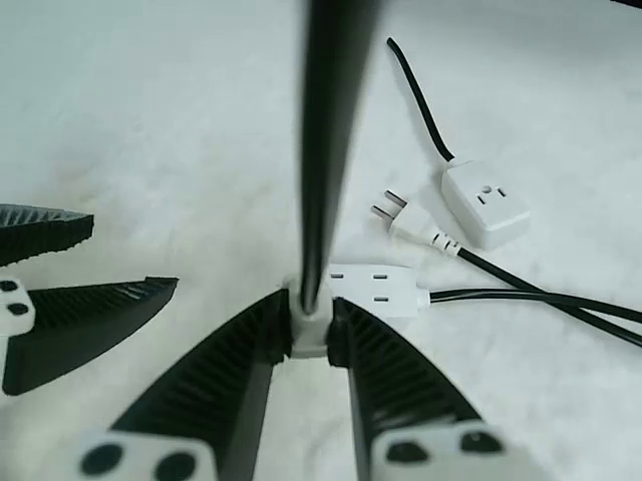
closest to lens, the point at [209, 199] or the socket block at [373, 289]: the socket block at [373, 289]
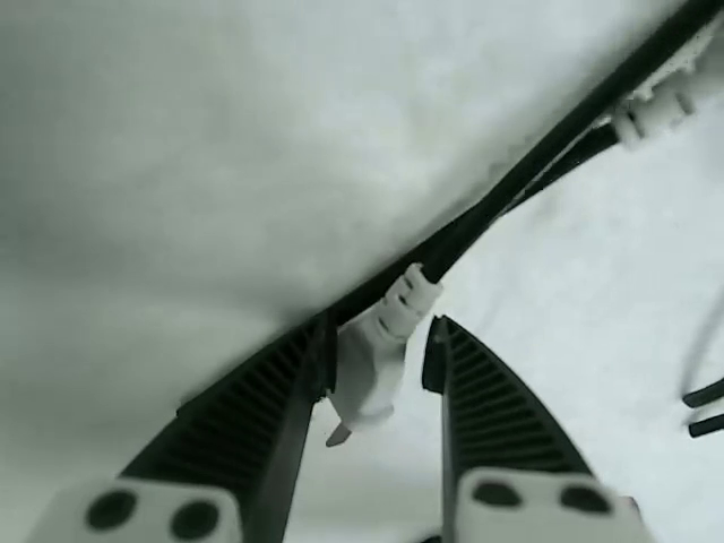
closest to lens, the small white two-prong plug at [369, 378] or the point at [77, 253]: the point at [77, 253]
